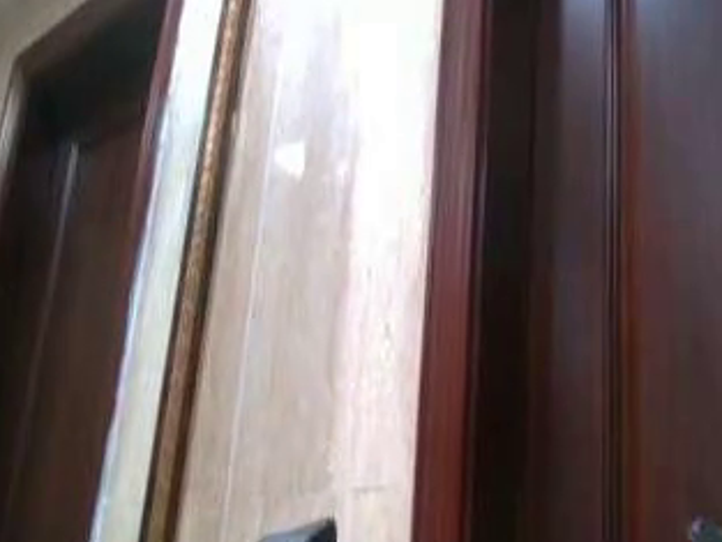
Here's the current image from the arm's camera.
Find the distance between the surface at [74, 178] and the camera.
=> 1.96m
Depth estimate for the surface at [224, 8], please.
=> 1.23m
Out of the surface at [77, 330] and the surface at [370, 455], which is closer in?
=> the surface at [370, 455]
